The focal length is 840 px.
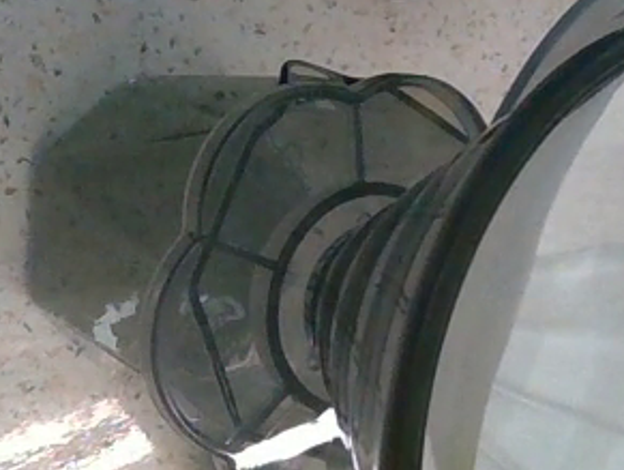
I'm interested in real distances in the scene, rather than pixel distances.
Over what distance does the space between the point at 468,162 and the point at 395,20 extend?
213mm

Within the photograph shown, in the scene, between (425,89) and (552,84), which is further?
(425,89)

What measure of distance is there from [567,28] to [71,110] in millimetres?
144

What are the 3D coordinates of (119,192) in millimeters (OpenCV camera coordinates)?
(-55, -12, 247)

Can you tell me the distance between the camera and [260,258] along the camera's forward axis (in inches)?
6.24

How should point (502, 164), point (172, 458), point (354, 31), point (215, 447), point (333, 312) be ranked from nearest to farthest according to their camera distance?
point (502, 164), point (333, 312), point (215, 447), point (172, 458), point (354, 31)

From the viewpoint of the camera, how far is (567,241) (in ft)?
0.476

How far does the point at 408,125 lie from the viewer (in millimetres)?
173

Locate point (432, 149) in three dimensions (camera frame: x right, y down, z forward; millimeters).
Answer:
(26, -18, 176)

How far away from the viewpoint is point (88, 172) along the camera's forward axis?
0.792 feet

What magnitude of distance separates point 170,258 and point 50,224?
9.7cm

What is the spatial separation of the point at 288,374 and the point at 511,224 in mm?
85

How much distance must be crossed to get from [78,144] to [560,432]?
155 millimetres

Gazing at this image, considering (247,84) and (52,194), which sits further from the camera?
(247,84)

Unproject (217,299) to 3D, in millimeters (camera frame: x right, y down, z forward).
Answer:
(-17, 12, 156)

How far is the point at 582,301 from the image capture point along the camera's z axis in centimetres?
15.0

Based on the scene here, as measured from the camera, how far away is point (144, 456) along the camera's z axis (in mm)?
260

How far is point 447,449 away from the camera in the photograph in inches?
3.39

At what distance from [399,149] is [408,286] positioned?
0.280ft

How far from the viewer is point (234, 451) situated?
16.0 centimetres

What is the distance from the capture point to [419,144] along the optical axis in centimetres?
17.5

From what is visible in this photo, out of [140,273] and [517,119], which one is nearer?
[517,119]

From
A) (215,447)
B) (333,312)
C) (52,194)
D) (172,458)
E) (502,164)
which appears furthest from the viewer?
(172,458)
